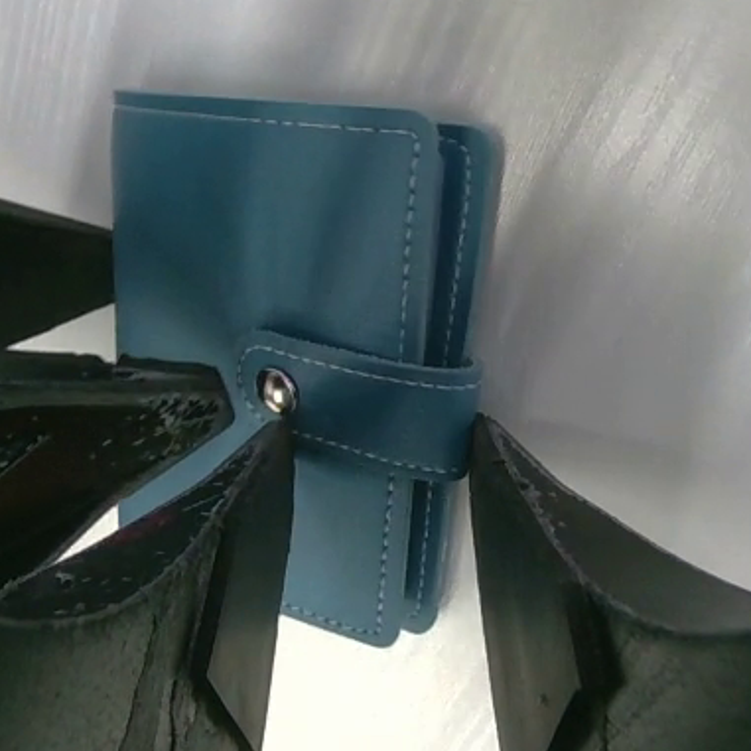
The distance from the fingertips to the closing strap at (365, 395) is 0.5 inches.
